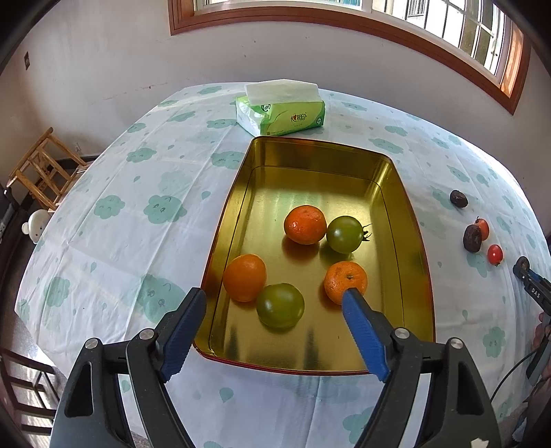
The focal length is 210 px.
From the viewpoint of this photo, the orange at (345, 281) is 0.161 m away.
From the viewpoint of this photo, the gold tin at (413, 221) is 0.174 m away.
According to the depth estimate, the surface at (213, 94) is 0.461 m from the camera.
